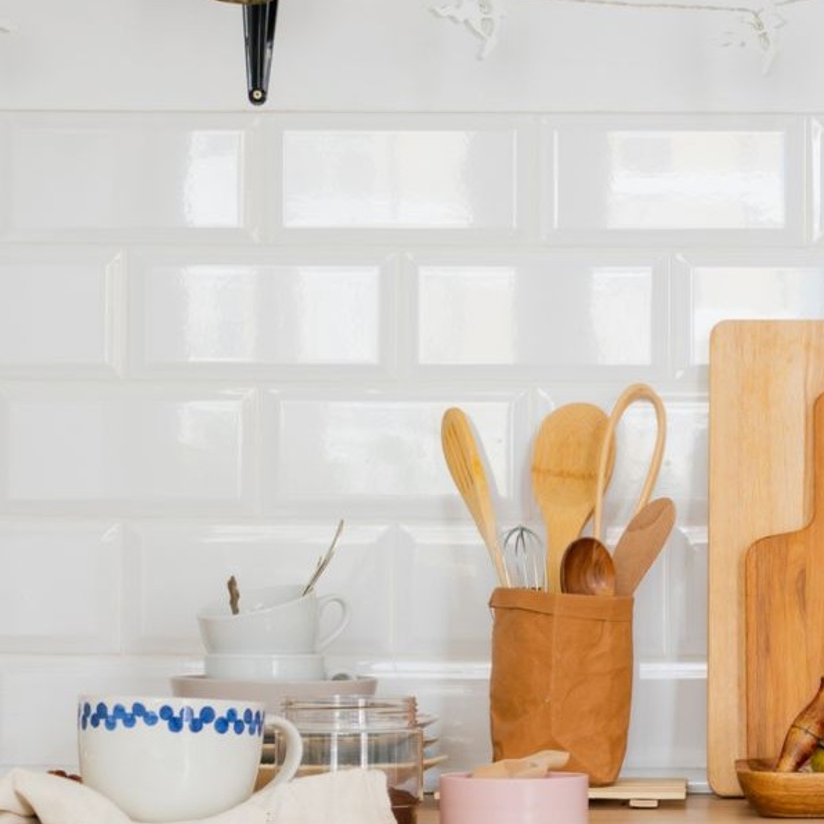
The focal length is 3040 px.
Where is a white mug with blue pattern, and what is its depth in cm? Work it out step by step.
Pixel: (177, 752)
Edge pixels: (78, 751), (302, 755)
Span in pixels = √((302 − 78)² + (755 − 751)²) = 224 px
Real span ≈ 13.0 cm
Depth = focal length × real span ÷ span in pixels = 3040 × 13.0 ÷ 224 = 176.4 cm
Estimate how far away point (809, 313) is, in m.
2.157
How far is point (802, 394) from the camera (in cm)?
212.4
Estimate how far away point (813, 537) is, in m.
2.098
